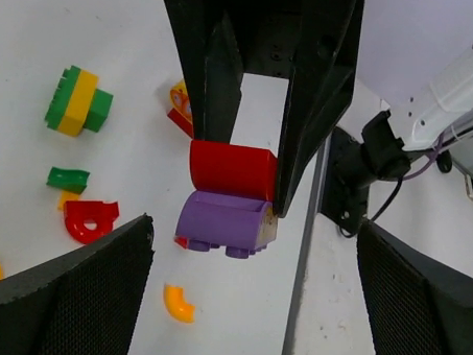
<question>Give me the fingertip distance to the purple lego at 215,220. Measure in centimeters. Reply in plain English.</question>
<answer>Straight-line range from the fingertips to the purple lego at 215,220: 1.6 centimeters.</answer>
